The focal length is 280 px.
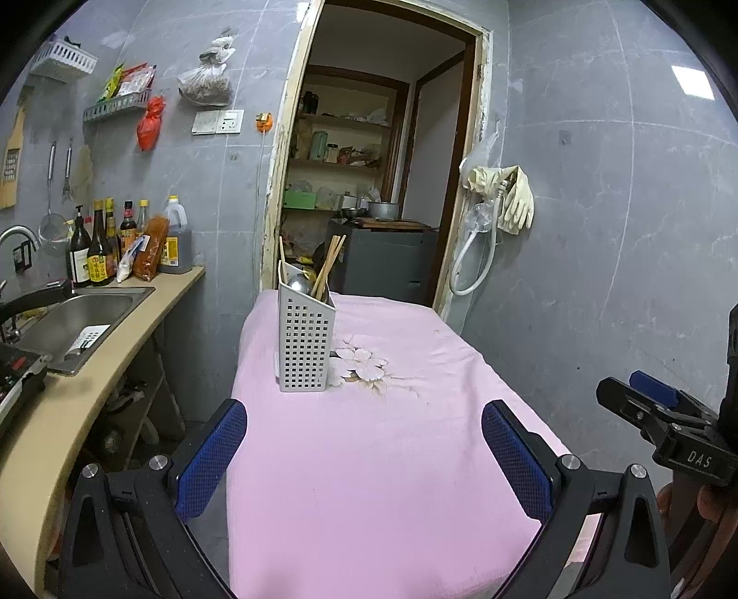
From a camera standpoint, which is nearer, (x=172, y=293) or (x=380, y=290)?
(x=172, y=293)

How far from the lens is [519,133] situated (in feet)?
2.59

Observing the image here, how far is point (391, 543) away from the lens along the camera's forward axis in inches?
8.25

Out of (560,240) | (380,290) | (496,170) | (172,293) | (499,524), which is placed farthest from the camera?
(380,290)

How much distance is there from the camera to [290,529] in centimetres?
20.9

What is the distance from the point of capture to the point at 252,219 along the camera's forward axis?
33.21 inches

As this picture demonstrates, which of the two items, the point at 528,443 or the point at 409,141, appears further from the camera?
the point at 409,141

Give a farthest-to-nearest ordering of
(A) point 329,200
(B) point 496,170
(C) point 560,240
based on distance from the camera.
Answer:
(A) point 329,200 → (B) point 496,170 → (C) point 560,240

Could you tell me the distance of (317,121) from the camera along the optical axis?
177.4 centimetres

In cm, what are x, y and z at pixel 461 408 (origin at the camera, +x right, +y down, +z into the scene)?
(15.5, 14.0, 42.2)

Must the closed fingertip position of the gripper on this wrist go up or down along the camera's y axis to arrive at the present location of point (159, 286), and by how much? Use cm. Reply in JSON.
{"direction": "up", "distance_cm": 13.1}

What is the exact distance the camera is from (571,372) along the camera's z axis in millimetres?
661

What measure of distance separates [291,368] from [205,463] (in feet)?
1.05

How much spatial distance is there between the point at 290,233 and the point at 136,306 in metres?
1.68

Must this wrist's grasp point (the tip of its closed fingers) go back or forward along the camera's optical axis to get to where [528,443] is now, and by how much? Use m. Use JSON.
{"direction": "back", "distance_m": 0.055}

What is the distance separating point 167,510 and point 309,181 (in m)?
2.30

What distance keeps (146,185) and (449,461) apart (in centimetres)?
111.3

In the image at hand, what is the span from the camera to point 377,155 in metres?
2.02

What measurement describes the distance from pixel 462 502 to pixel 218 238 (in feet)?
3.15

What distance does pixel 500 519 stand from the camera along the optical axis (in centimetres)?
23.4

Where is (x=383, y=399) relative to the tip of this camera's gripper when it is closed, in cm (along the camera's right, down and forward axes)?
(2.9, 8.5, 29.1)

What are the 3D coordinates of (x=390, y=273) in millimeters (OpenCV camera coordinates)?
(134, -241, 1446)

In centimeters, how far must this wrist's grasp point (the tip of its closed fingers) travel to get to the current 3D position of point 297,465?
21.6

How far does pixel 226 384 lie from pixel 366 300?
74.2 centimetres

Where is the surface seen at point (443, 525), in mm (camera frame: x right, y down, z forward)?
(82, 213, 231)

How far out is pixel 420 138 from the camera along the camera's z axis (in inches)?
65.45

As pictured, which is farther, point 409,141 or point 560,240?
point 409,141
